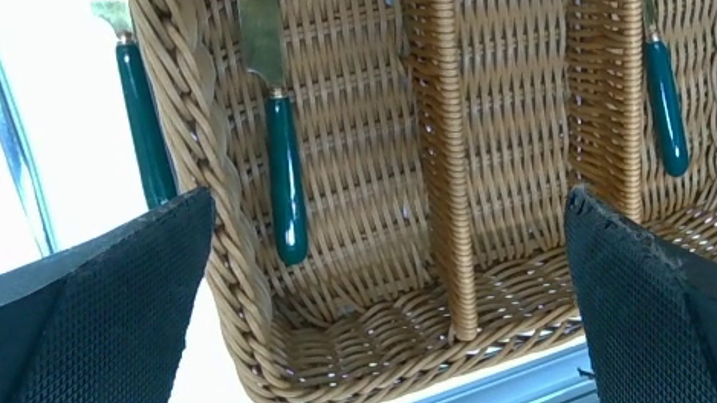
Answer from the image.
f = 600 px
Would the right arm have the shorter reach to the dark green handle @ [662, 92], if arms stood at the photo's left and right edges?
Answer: Yes.
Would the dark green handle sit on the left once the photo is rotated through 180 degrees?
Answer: Yes.
